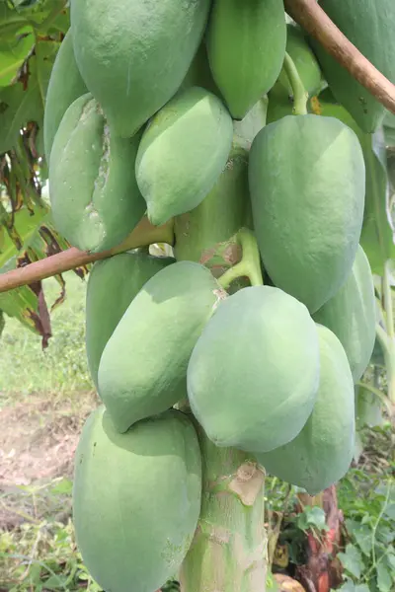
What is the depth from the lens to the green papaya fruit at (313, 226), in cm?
50.7
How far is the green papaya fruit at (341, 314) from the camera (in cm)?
59.5
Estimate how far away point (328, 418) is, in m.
0.511
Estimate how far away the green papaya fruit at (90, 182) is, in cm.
52.1
